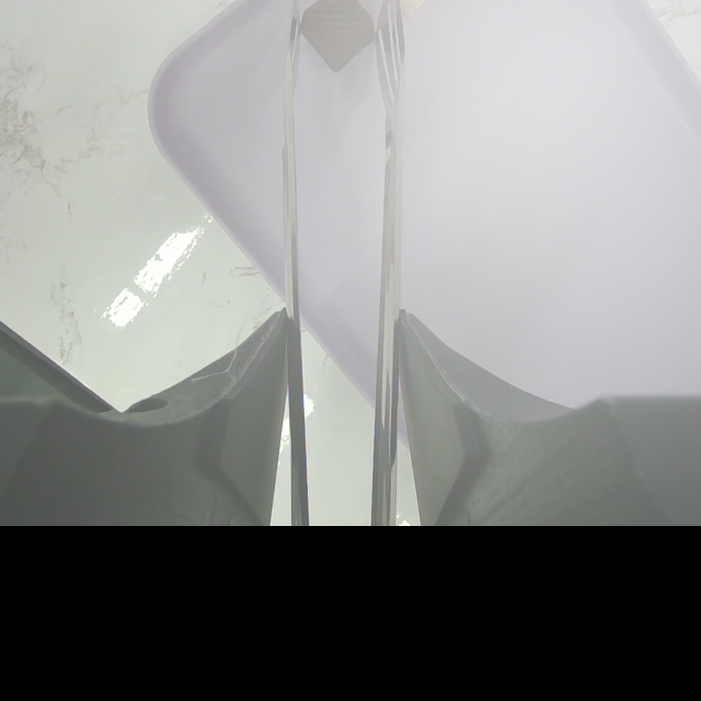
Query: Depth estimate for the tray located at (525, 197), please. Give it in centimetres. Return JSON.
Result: {"estimate_cm": 21.4}
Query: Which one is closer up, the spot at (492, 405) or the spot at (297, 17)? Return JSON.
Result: {"estimate": "spot at (492, 405)"}
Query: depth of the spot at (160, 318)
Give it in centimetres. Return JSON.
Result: {"estimate_cm": 20.9}
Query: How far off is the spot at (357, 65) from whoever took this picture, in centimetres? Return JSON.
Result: {"estimate_cm": 20.4}
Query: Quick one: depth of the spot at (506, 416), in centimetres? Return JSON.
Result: {"estimate_cm": 6.4}
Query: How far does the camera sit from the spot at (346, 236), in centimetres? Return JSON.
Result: {"estimate_cm": 21.0}
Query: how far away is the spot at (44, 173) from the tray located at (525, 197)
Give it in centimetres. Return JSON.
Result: {"estimate_cm": 23.4}
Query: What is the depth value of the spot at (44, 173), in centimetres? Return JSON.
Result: {"estimate_cm": 20.1}
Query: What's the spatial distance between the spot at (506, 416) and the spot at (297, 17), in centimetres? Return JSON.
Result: {"estimate_cm": 20.0}
